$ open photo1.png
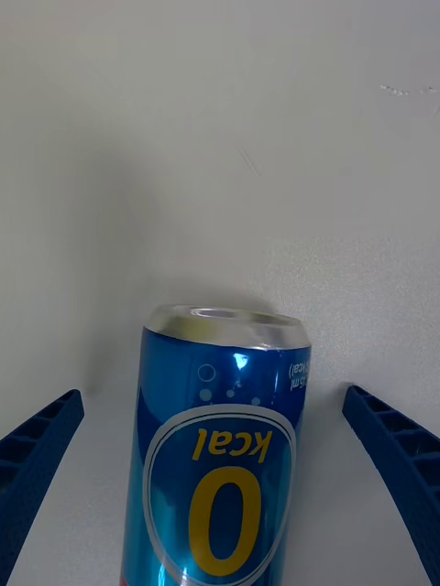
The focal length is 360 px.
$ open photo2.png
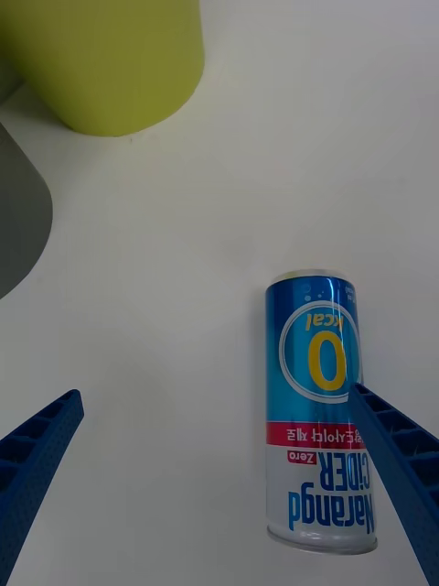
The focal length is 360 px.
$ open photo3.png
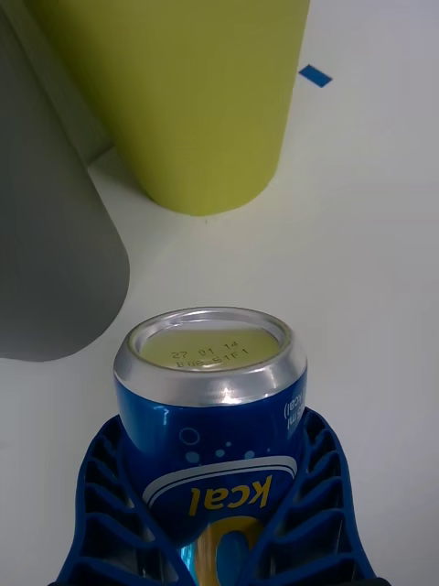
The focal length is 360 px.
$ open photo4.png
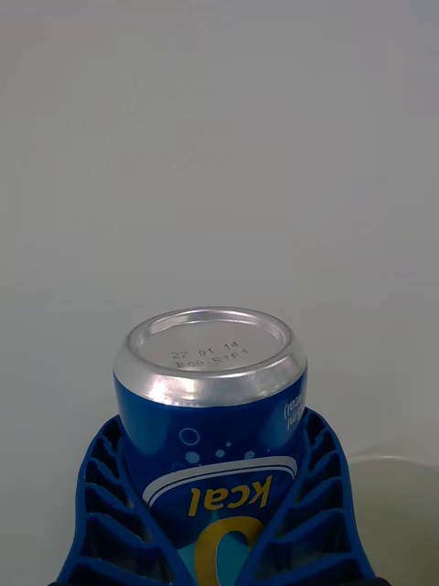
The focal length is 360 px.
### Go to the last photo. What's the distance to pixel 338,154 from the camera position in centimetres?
25.9

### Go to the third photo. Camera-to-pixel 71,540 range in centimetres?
26.2

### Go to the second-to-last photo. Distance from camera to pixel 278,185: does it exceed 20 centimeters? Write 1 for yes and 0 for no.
1

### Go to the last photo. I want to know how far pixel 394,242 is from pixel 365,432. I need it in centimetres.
17.6

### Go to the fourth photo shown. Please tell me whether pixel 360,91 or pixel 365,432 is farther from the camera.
pixel 365,432

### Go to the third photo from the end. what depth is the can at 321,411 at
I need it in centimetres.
17.0

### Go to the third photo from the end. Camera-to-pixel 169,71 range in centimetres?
27.6

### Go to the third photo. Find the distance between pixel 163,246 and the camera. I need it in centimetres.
34.0

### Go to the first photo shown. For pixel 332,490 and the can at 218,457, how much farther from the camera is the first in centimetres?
4.3

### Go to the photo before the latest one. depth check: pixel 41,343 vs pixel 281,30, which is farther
pixel 41,343

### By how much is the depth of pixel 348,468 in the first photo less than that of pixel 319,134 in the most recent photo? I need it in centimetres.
11.7

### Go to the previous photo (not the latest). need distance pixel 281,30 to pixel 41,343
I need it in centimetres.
26.3

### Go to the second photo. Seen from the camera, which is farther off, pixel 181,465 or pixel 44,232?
pixel 44,232

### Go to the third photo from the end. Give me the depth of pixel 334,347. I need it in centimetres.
18.0

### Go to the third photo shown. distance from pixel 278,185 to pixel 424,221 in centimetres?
13.2

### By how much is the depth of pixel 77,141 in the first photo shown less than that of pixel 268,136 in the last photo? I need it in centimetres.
9.6

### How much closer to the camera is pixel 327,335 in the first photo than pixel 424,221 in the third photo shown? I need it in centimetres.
17.8

